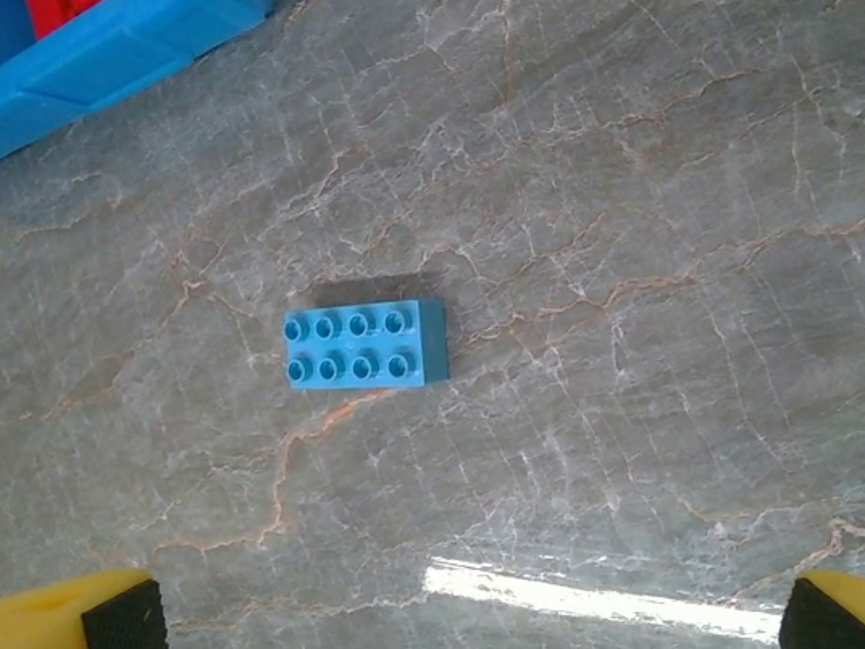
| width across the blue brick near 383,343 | 0.031 m |
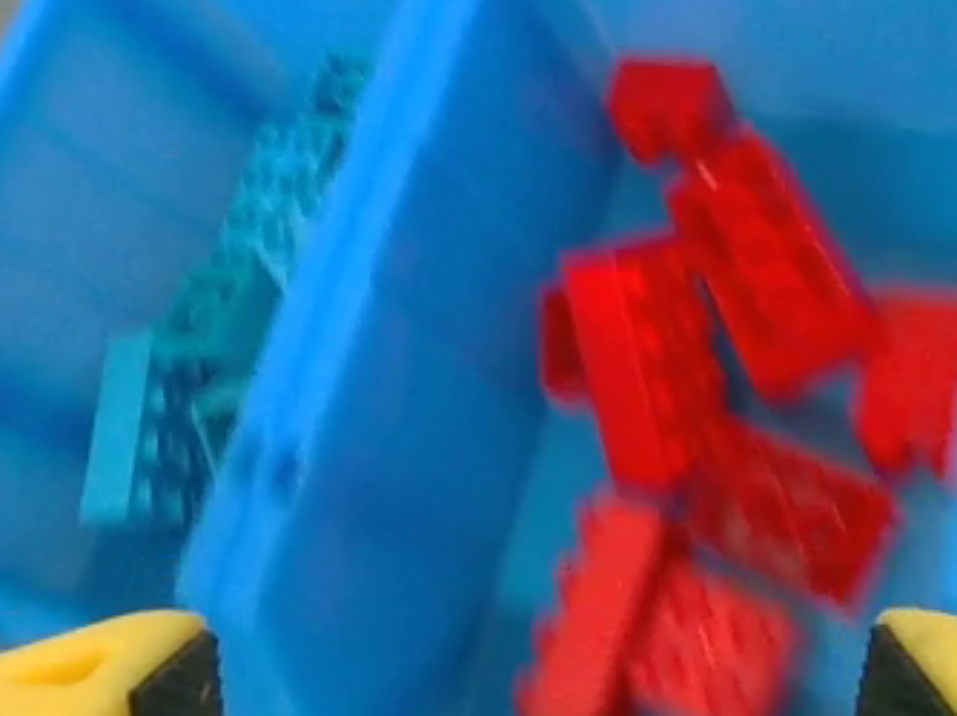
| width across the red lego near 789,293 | 0.034 m |
